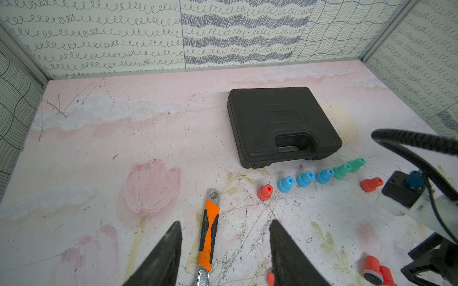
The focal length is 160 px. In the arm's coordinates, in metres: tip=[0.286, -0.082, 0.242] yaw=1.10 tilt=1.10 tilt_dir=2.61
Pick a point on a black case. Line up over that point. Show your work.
Black case: pixel (282, 126)
Spot straight below the gripper: (211, 251)
Offset right in the image ≈ 0.145 m
Offset up in the image ≈ 0.216 m
Image right, in the arm's axes = (cos(yaw), sin(yaw)) = (cos(1.10), sin(1.10)) = (0.454, 0.891)
Image up, in the arm's axes = (-sin(yaw), cos(yaw)) = (-0.891, 0.454)
Move = offset right * image right + offset up * image up = 0.145 * (0.454, 0.891) + 0.216 * (-0.891, 0.454) = (-0.127, 0.227) m
New position = tip + move = (0.286, -0.082) + (-0.127, 0.227) = (0.159, 0.145) m
Length of the move = sqrt((-0.127)^2 + 0.227^2) = 0.260 m
Lined up to begin with (within 0.02 m)? 0.260 >= 0.02, so no
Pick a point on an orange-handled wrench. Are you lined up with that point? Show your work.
Orange-handled wrench: pixel (212, 205)
Spot straight below the gripper: (211, 251)
Offset right in the image ≈ -0.003 m
Offset up in the image ≈ 0.069 m
Image right, in the arm's axes = (cos(yaw), sin(yaw)) = (cos(1.10), sin(1.10)) = (0.454, 0.891)
Image up, in the arm's axes = (-sin(yaw), cos(yaw)) = (-0.891, 0.454)
Move = offset right * image right + offset up * image up = -0.003 * (0.454, 0.891) + 0.069 * (-0.891, 0.454) = (-0.063, 0.029) m
New position = tip + move = (0.286, -0.082) + (-0.063, 0.029) = (0.223, -0.053) m
Length of the move = sqrt((-0.063)^2 + 0.029^2) = 0.069 m
Lined up (within 0.02 m)? 0.069 >= 0.02, so no
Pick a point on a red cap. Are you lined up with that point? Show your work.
Red cap: pixel (369, 185)
Spot straight below the gripper: (211, 251)
Offset right in the image ≈ 0.350 m
Offset up in the image ≈ 0.117 m
Image right, in the arm's axes = (cos(yaw), sin(yaw)) = (cos(1.10), sin(1.10)) = (0.454, 0.891)
Image up, in the arm's axes = (-sin(yaw), cos(yaw)) = (-0.891, 0.454)
Move = offset right * image right + offset up * image up = 0.350 * (0.454, 0.891) + 0.117 * (-0.891, 0.454) = (0.055, 0.365) m
New position = tip + move = (0.286, -0.082) + (0.055, 0.365) = (0.341, 0.283) m
Length of the move = sqrt(0.055^2 + 0.365^2) = 0.369 m
Lined up (within 0.02 m)? 0.369 >= 0.02, so no
